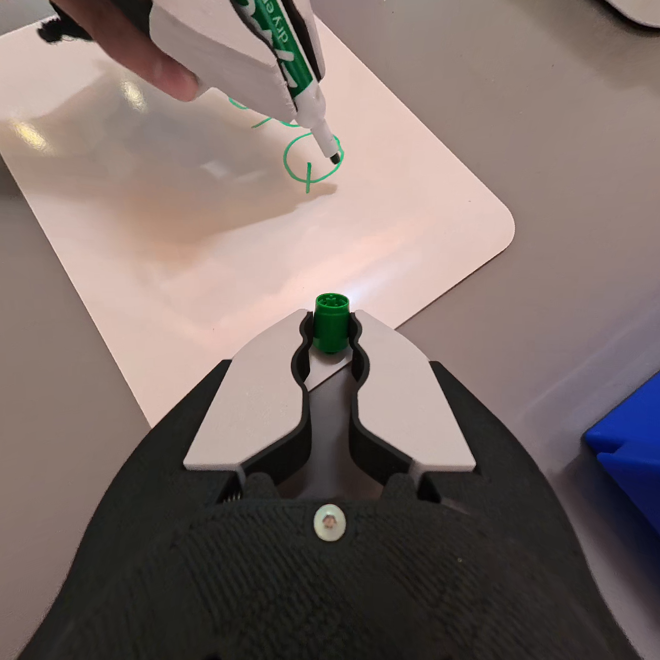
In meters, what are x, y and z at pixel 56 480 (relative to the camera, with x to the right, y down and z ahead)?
(-0.125, 0.069, 0.127)

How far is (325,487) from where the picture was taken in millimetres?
130

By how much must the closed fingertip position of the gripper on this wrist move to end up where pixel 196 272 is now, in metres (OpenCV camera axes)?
(-0.074, -0.025, 0.009)

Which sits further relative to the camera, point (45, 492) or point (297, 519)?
point (45, 492)

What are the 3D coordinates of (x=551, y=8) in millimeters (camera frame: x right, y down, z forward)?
(174, -252, 217)

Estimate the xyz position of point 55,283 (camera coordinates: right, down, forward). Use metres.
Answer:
(-0.149, -0.025, 0.150)

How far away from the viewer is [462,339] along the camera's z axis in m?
0.15

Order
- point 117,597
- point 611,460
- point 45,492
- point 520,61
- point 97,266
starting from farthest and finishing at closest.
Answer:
point 520,61, point 97,266, point 45,492, point 611,460, point 117,597

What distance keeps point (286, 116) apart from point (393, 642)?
16.5 cm

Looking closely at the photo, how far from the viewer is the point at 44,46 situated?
19.1 centimetres

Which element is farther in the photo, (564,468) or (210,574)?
(564,468)

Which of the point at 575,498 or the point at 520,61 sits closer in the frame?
the point at 575,498

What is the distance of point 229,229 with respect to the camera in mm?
161

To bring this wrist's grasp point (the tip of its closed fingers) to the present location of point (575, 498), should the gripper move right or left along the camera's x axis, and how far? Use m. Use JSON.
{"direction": "right", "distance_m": 0.116}

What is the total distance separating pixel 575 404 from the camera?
5.60 inches

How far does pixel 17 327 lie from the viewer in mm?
144

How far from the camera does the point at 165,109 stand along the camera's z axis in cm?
18.1

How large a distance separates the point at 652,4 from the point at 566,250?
0.24 metres

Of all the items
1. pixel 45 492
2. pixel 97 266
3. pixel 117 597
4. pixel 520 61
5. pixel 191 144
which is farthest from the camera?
pixel 520 61

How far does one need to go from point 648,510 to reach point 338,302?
0.473ft

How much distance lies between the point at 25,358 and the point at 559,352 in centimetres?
27.7

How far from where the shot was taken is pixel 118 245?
156mm

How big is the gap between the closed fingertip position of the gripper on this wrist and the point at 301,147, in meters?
0.12

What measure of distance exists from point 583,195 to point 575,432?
14.5cm

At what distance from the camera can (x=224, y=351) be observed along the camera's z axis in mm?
143

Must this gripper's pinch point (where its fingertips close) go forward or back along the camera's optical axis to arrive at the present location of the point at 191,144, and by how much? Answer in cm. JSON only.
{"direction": "forward", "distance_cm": 3.0}

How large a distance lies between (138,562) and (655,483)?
15.0 cm
